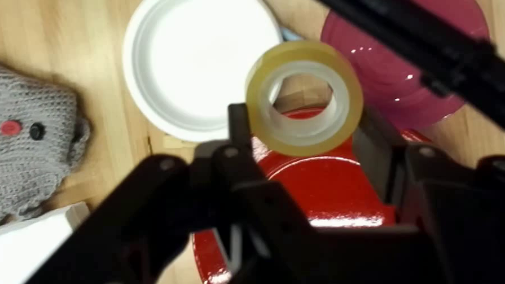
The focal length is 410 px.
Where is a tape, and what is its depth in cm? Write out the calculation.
Location: (295, 137)
Edge pixels: (294, 41), (313, 154)
Size in the image = √((313 - 294)² + (154 - 41)²) = 115 px
Actual size ≈ 5.0 cm
Depth = focal length · actual size / size in the image = 410 · 5.0 / 115 = 17.8 cm
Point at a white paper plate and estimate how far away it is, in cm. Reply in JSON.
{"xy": [202, 30], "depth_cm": 39.3}
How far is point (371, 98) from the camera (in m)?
0.364
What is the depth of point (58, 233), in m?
0.428
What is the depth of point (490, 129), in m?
0.350
